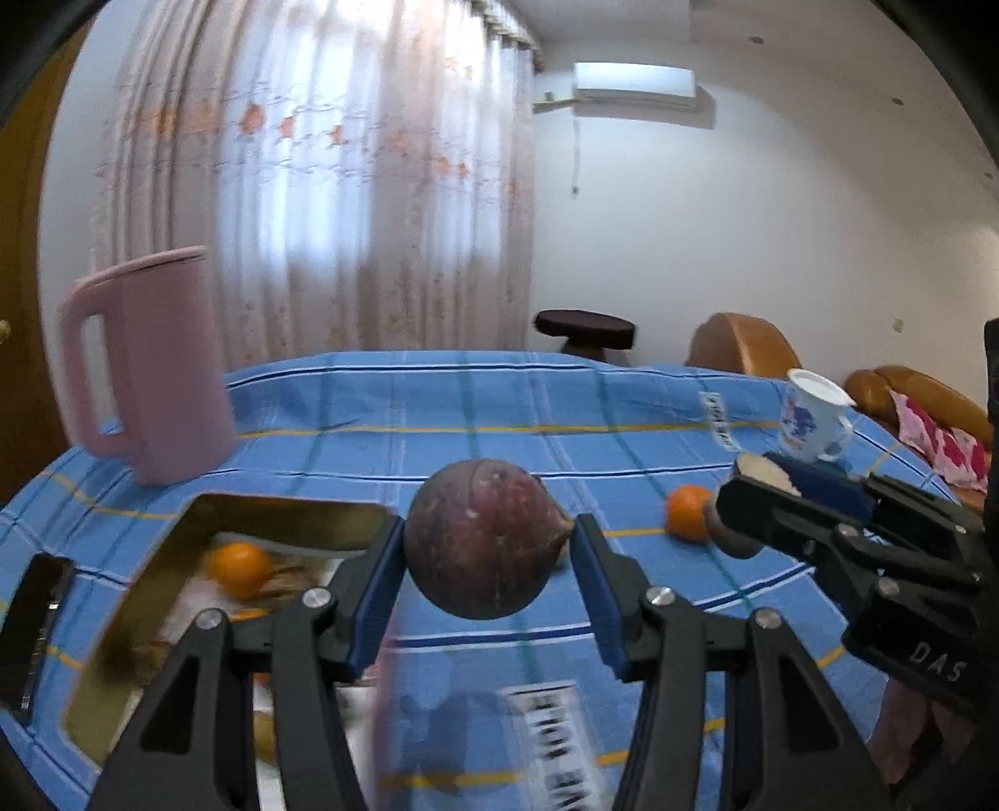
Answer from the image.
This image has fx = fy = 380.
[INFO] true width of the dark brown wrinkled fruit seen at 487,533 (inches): 1.8
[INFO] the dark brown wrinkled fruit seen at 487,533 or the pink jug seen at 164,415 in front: dark brown wrinkled fruit
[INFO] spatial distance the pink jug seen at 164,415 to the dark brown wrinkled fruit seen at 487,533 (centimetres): 33.6
